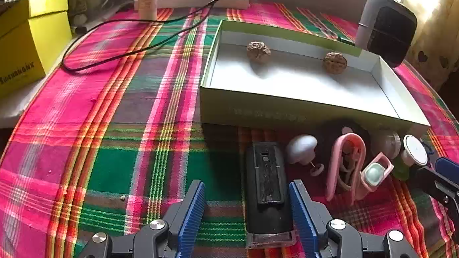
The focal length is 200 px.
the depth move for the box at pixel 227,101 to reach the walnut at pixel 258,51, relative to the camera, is farther
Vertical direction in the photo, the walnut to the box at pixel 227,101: down.
